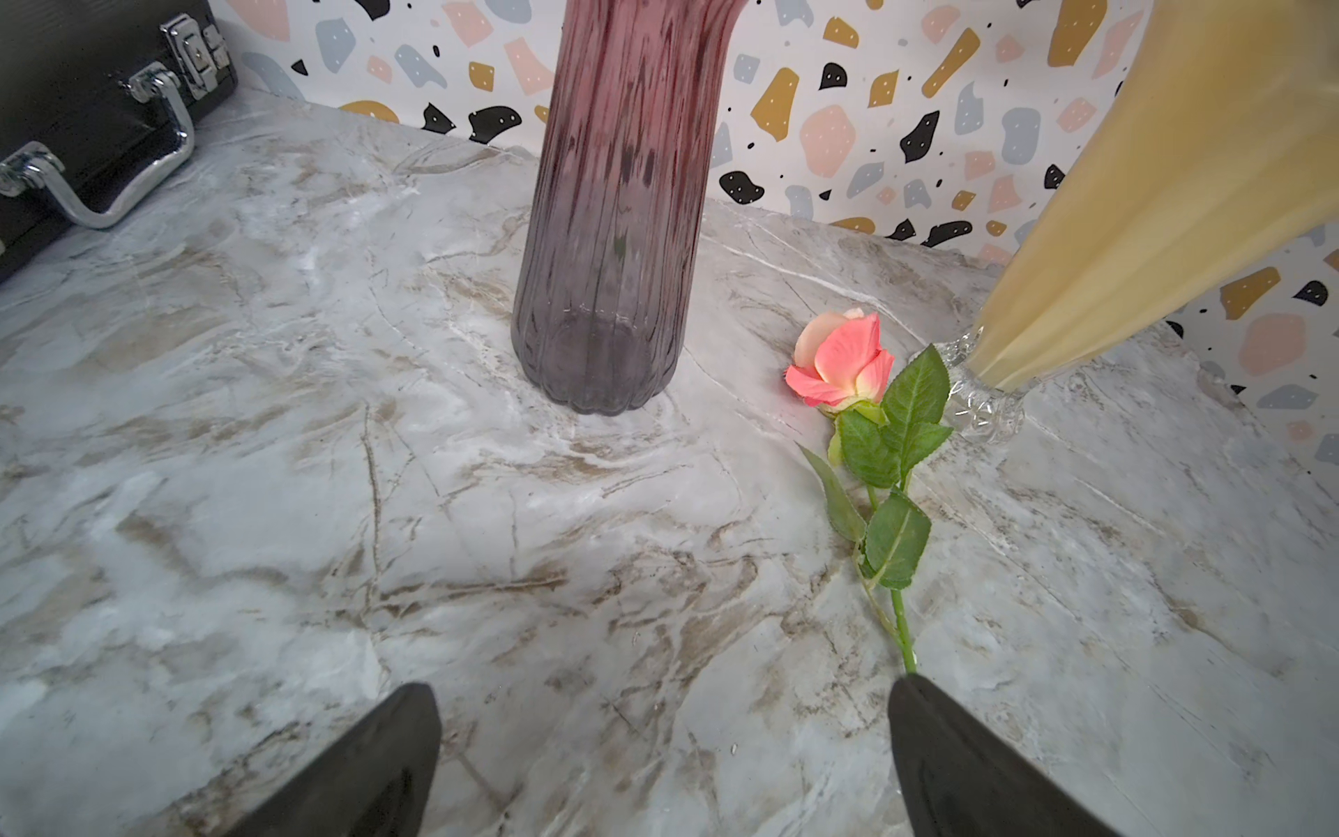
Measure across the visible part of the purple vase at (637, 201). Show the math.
Physical size ≈ 7.5 cm
Edge pixels: (537, 184), (700, 213)
Size in the image = √((700 - 537)² + (213 - 184)²) = 166 px
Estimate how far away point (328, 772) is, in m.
0.069
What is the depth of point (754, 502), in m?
0.270
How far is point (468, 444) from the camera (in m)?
0.250
